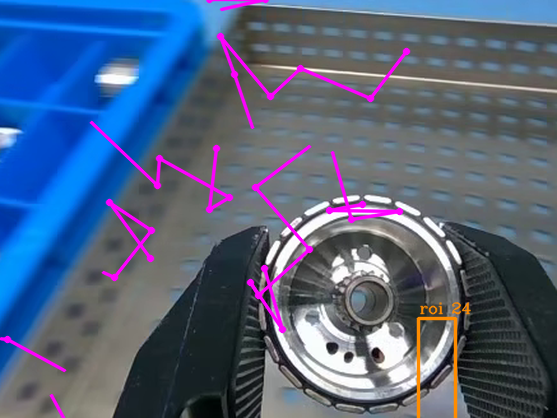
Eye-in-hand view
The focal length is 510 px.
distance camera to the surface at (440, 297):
84mm
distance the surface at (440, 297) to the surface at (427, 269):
5mm
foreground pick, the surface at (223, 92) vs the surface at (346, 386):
the surface at (346, 386)
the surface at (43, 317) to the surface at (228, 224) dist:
95mm
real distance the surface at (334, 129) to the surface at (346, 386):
234mm
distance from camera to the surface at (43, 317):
232mm
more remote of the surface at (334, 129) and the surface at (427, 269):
the surface at (334, 129)
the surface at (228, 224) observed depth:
264mm
